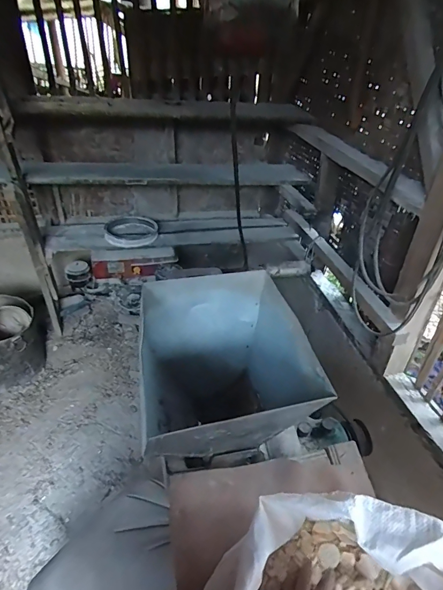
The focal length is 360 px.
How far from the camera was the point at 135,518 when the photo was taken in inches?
33.86

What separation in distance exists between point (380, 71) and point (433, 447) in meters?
1.193

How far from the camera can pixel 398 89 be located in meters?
1.095

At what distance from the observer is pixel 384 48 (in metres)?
1.116

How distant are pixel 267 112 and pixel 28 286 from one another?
1593 millimetres

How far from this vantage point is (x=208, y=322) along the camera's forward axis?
0.637 m

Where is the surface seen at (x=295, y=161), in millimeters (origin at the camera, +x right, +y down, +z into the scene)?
(398, -723, 1945)

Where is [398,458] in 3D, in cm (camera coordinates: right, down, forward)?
(58.4, 53.9, 119.3)

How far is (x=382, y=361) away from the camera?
1.257 metres

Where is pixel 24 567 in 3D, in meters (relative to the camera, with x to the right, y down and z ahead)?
(-0.626, 0.866, 1.152)

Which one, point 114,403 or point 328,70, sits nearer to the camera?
point 328,70

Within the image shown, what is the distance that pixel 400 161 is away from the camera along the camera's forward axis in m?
0.997

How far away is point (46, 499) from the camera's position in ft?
4.333

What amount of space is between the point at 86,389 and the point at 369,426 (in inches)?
49.33

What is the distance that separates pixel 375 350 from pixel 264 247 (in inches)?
35.44

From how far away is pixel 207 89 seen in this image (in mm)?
1668

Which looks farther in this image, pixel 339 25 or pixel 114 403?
pixel 114 403

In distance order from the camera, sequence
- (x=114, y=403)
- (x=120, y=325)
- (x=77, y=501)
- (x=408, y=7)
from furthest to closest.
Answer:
(x=120, y=325)
(x=114, y=403)
(x=77, y=501)
(x=408, y=7)

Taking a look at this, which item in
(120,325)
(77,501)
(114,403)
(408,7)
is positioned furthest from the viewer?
(120,325)

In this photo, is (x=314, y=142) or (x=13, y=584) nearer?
(x=13, y=584)

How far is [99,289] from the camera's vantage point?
1975mm

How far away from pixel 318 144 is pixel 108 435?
149.5 cm

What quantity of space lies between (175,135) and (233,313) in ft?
4.440
